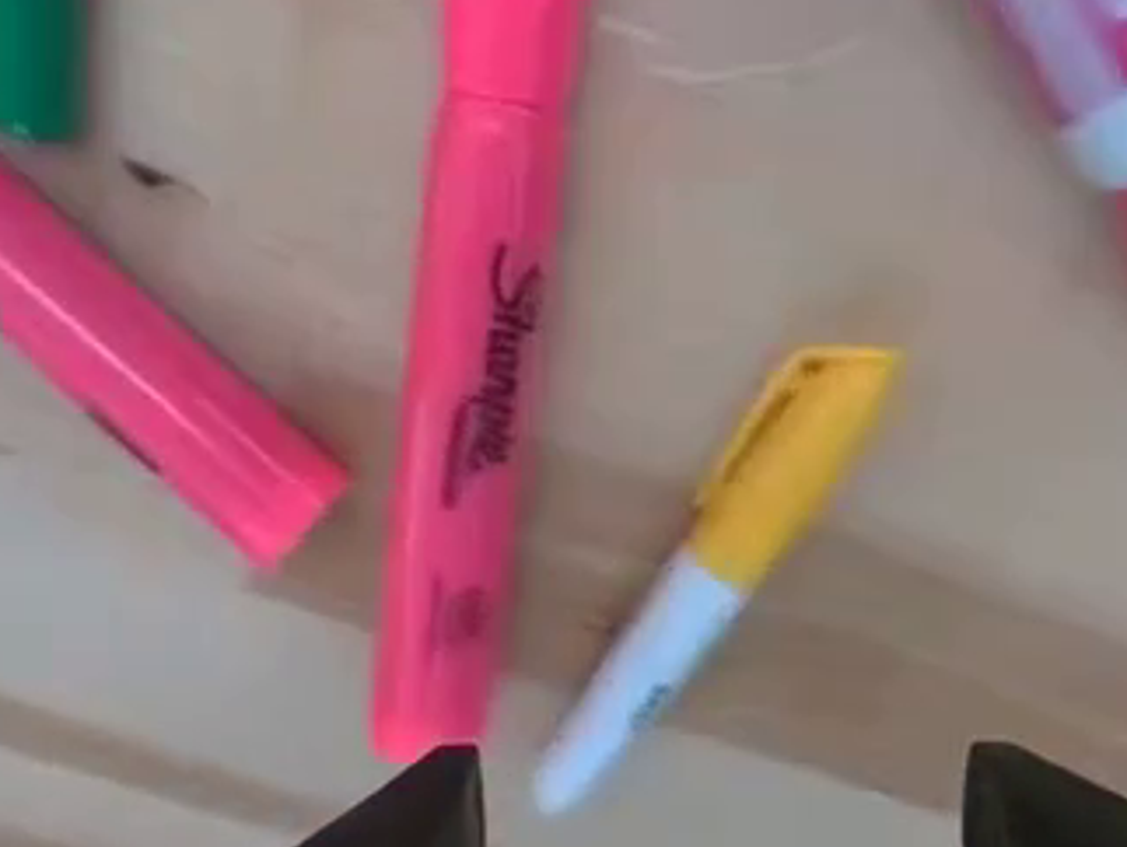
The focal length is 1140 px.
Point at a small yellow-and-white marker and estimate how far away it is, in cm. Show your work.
Pixel: (719, 575)
Opposite edges: (548, 814), (859, 348)
Size in pixels = √((859 − 548)² + (814 − 348)²) = 560 px
Physical size ≈ 8.5 cm
Distance = focal length × physical size ÷ size in pixels = 1140 × 8.5 ÷ 560 = 17.3 cm
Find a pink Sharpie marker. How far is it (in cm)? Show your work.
Pixel: (467, 372)
Opposite edges: (412, 348), (537, 361)
Size in pixels = √((537 − 412)² + (361 − 348)²) = 126 px
Physical size ≈ 1.6 cm
Distance = focal length × physical size ÷ size in pixels = 1140 × 1.6 ÷ 126 = 14.5 cm
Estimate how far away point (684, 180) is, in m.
0.146
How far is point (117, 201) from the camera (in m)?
0.153
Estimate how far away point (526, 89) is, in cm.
13.5
